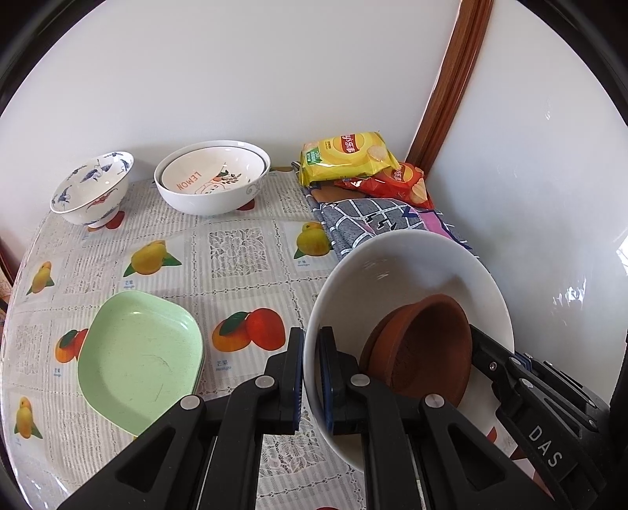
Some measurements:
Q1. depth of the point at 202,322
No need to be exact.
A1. Approx. 26 cm.

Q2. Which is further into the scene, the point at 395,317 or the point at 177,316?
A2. The point at 177,316.

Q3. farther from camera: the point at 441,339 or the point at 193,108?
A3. The point at 193,108.

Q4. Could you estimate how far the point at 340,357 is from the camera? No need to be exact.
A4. Approx. 9 cm.

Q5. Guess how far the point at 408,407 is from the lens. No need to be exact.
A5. Approx. 7 cm.

